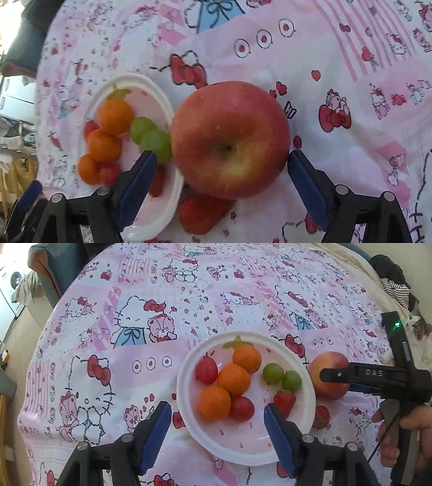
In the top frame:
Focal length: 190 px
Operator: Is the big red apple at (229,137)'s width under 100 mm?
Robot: yes
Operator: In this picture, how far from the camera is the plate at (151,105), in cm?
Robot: 19.1 cm.
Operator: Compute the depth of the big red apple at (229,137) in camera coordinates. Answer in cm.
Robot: 10.0 cm from the camera.
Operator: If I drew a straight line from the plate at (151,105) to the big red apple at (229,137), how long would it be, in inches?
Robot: Roughly 4.8 in in a straight line.
